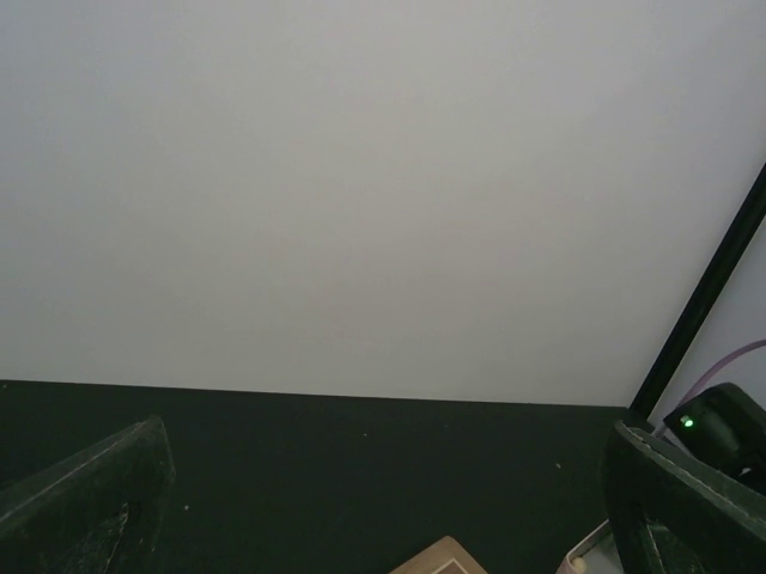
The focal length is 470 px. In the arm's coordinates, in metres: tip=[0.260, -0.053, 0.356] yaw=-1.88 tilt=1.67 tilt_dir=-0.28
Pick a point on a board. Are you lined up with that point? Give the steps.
Board: pixel (449, 557)
Going straight down, the gripper lands: below the picture
Error right in the picture ≈ 0.148 m
Error up in the picture ≈ 0.272 m
Picture right, in the arm's axes = (cos(yaw), sin(yaw)) = (cos(-1.88), sin(-1.88)) = (-0.304, -0.953)
Picture up, in the arm's axes = (-sin(yaw), cos(yaw)) = (0.953, -0.304)
Move = error right × picture right + error up × picture up = 0.148 × (-0.304, -0.953) + 0.272 × (0.953, -0.304) = (0.214, -0.224) m
Target = tip + move = (0.260, -0.053) + (0.214, -0.224) = (0.474, -0.277) m
Length of the move = √(0.214² + (-0.224)²) = 0.310 m
Lined up (within 0.02 m)? 0.310 ≥ 0.02, so no
